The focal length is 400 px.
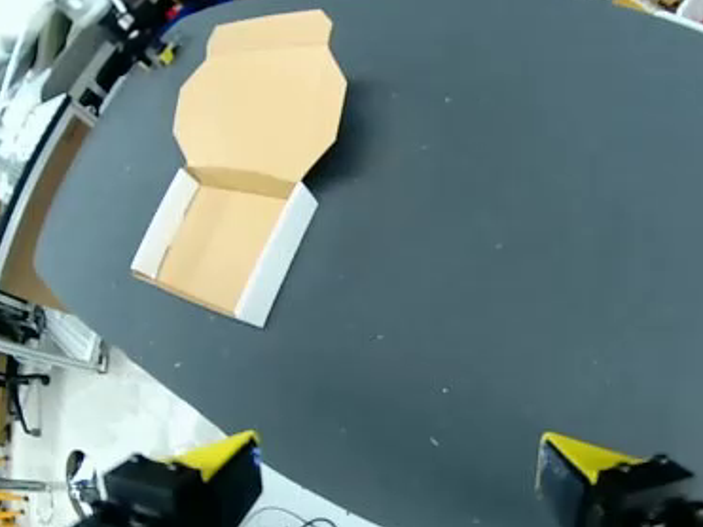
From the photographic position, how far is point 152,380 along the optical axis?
1.39 m

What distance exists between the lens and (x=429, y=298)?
33.7cm

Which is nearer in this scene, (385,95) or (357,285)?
(357,285)

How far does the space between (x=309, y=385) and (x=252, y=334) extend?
0.274ft

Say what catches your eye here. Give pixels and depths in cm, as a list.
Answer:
- box (235,192): 46.7 cm

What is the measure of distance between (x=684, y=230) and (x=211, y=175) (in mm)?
514

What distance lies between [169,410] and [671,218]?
1547 millimetres

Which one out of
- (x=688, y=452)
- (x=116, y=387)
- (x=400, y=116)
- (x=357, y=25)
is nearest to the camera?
(x=688, y=452)

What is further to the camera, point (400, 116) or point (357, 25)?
point (357, 25)

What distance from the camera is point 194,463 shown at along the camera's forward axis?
8.0cm

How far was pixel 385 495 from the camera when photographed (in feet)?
0.95

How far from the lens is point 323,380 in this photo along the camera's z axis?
0.35 meters

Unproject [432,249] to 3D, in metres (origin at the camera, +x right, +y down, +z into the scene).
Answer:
(0.073, -0.013, 0.351)

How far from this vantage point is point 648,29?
35.3 cm

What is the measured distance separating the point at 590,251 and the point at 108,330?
59.2cm

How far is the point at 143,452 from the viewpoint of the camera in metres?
1.31

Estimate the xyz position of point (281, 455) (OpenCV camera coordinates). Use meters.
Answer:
(-0.069, 0.176, 0.335)

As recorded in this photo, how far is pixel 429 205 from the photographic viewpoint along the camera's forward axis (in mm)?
368
